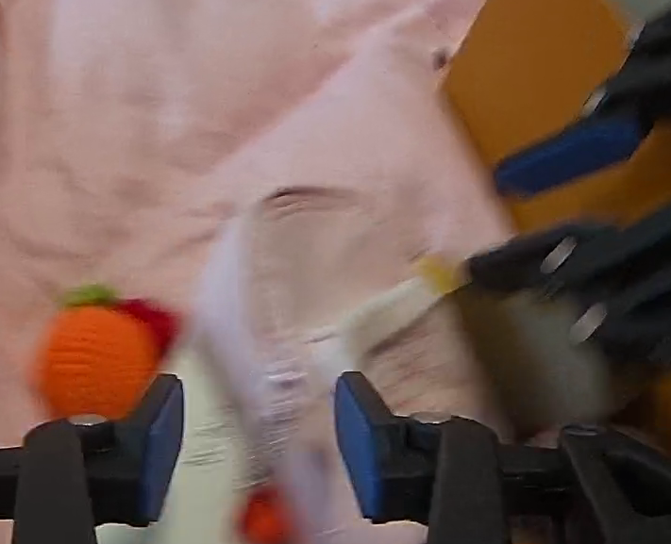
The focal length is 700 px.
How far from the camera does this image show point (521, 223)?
30.1 cm

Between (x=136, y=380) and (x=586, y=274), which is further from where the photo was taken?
(x=136, y=380)

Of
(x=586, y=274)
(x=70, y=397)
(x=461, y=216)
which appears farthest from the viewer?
(x=461, y=216)

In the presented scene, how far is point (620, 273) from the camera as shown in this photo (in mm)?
141

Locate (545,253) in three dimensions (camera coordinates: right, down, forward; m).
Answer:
(0.049, -0.004, 0.158)

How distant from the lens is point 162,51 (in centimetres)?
29.5

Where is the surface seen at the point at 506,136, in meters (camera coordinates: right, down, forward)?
(0.076, -0.059, 0.300)

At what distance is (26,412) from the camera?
210 mm

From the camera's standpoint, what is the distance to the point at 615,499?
0.257 feet

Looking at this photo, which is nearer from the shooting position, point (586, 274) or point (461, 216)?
point (586, 274)

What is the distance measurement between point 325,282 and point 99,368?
0.08 m

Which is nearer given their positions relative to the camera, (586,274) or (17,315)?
(586,274)

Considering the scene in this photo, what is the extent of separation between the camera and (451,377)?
0.23 m

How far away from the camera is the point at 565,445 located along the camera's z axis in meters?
0.09

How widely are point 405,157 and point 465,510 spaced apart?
235mm

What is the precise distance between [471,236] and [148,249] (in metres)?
0.13

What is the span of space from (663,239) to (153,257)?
180 millimetres

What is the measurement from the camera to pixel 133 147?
0.27 meters

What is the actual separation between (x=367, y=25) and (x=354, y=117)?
0.248 ft

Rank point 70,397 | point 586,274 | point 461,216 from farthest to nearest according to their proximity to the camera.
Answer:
point 461,216 > point 70,397 > point 586,274

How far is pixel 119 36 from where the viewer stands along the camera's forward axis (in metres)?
0.29

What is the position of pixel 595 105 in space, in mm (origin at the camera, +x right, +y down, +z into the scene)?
(61, -38, 151)

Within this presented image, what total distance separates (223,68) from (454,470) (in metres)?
0.25
